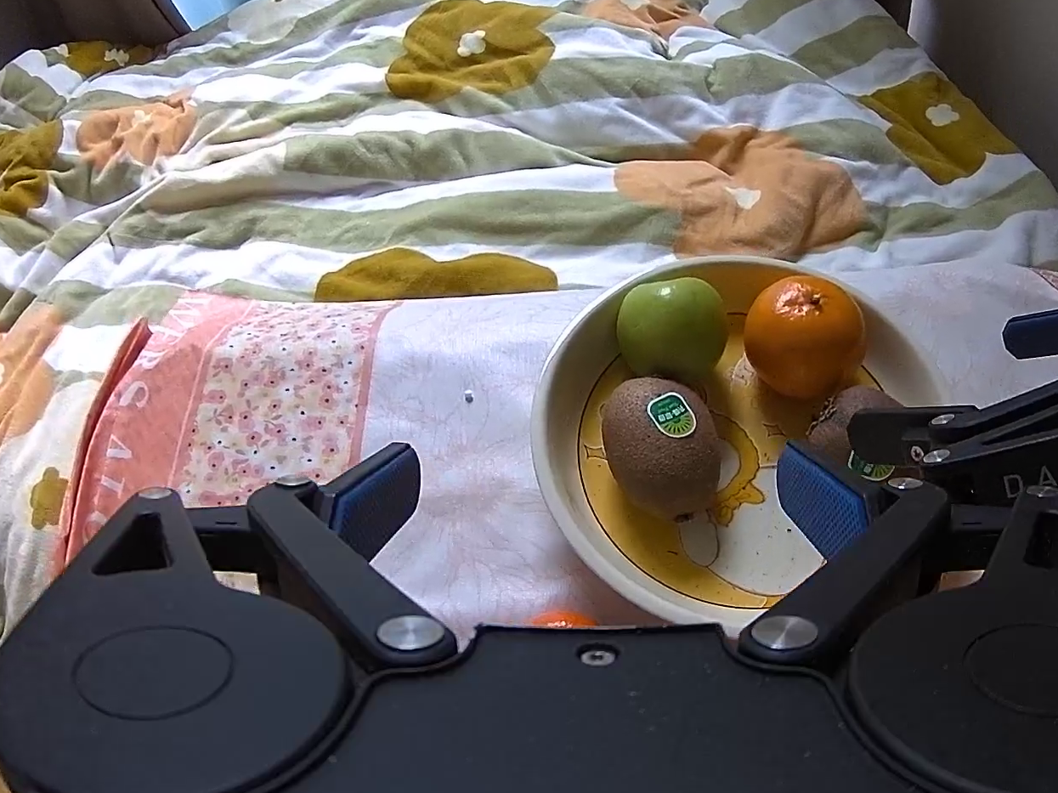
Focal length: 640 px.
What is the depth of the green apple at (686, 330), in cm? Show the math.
Actual size ≈ 5.3 cm
Edges: (617, 330), (727, 330)
Apparent size = 727 − 617 = 110 px
Depth = focal length × actual size / apparent size = 640 × 5.3 / 110 = 30.8 cm
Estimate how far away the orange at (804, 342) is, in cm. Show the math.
Actual size ≈ 5.9 cm
Edges: (804, 275), (804, 398)
Apparent size = 398 − 275 = 123 px
Depth = focal length × actual size / apparent size = 640 × 5.9 / 123 = 30.7 cm
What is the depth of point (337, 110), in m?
0.83
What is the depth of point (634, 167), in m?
0.73
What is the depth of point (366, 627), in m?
0.06
